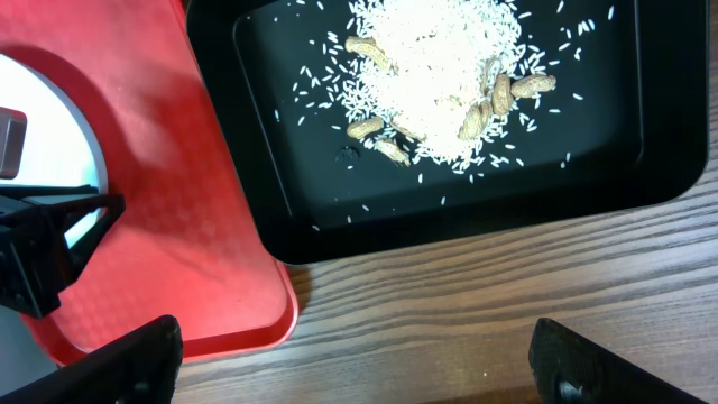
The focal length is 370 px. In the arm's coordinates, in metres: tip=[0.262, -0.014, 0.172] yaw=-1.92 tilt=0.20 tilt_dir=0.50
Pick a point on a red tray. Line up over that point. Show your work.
Red tray: pixel (183, 264)
Going straight down, the gripper lands at: (394, 177)
Offset right in the image ≈ -0.183 m
Offset up in the image ≈ -0.088 m
Image right, in the arm's axes = (cos(yaw), sin(yaw)) = (cos(-1.92), sin(-1.92)) = (-0.342, -0.940)
Image up, in the arm's axes = (-sin(yaw), cos(yaw)) = (0.940, -0.342)
Move = offset right * image right + offset up * image up = -0.183 * (-0.342, -0.940) + (-0.088) * (0.940, -0.342) = (-0.020, 0.202) m
Goal = tip + move = (0.262, -0.014) + (-0.020, 0.202) = (0.242, 0.188) m
Distance to move = sqrt((-0.020)^2 + 0.202^2) = 0.203 m
Already lined up (within 0.02 m)? 0.203 >= 0.02, so no
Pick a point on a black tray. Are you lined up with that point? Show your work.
Black tray: pixel (632, 132)
Going straight down, the gripper lands at: (394, 177)
Offset right in the image ≈ 0.151 m
Offset up in the image ≈ 0.036 m
Image right, in the arm's axes = (cos(yaw), sin(yaw)) = (cos(-1.92), sin(-1.92)) = (-0.342, -0.940)
Image up, in the arm's axes = (-sin(yaw), cos(yaw)) = (0.940, -0.342)
Move = offset right * image right + offset up * image up = 0.151 * (-0.342, -0.940) + 0.036 * (0.940, -0.342) = (-0.018, -0.154) m
Goal = tip + move = (0.262, -0.014) + (-0.018, -0.154) = (0.244, -0.168) m
Distance to move = sqrt((-0.018)^2 + (-0.154)^2) = 0.155 m
Lined up (within 0.02 m)? 0.155 >= 0.02, so no
